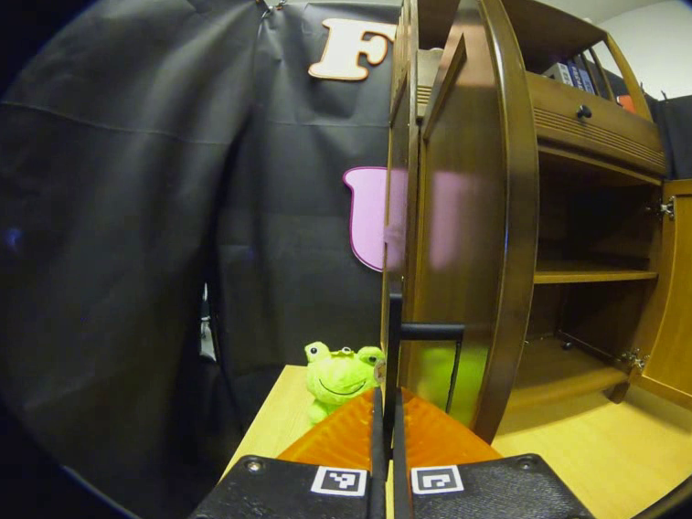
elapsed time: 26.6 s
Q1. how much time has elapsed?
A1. 26.6 seconds

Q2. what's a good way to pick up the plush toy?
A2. gently, around its body

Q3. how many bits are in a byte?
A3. eight bits

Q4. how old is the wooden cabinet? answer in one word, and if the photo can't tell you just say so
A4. unknown

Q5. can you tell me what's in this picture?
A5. a gripper with orange fingers is by a wooden cabinet with open doors, with a green frog plush nearby and large letters on a black backdrop.

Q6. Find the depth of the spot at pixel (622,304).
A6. roughly 44.3 cm

